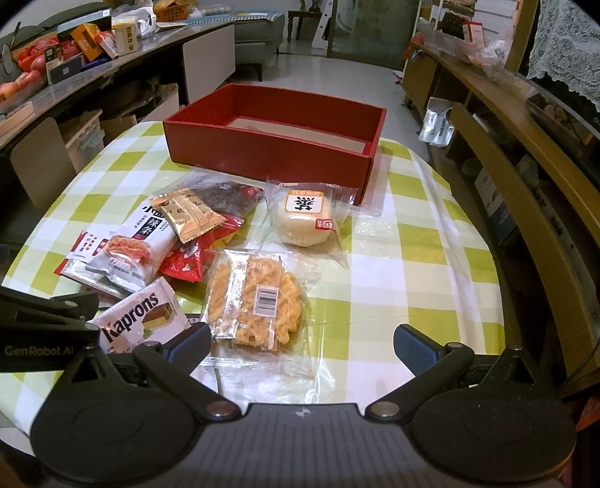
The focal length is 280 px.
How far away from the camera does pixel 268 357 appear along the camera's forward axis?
8.31 inches

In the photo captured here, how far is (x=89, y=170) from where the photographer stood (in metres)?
0.36

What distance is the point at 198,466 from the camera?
0.120 feet

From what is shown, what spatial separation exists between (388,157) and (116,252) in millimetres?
396

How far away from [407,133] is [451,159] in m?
0.43

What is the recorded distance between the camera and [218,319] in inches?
7.76

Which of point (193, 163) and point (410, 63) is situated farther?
point (410, 63)

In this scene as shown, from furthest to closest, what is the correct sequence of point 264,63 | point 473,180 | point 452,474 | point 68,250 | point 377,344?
point 264,63 > point 473,180 > point 68,250 > point 377,344 > point 452,474

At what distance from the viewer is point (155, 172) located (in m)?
0.35

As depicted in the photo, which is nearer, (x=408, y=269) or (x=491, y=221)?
(x=408, y=269)

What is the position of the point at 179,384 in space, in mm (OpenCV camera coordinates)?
(-32, 32, 62)

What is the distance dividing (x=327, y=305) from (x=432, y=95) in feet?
3.58

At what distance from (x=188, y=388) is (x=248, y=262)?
0.17 metres

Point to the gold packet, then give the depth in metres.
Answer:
(186, 213), 0.250 metres

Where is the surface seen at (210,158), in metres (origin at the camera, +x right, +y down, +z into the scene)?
(-0.122, -0.134, 0.339)

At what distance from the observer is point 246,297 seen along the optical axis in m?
0.21

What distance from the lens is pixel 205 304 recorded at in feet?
0.69

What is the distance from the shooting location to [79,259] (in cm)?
21.1
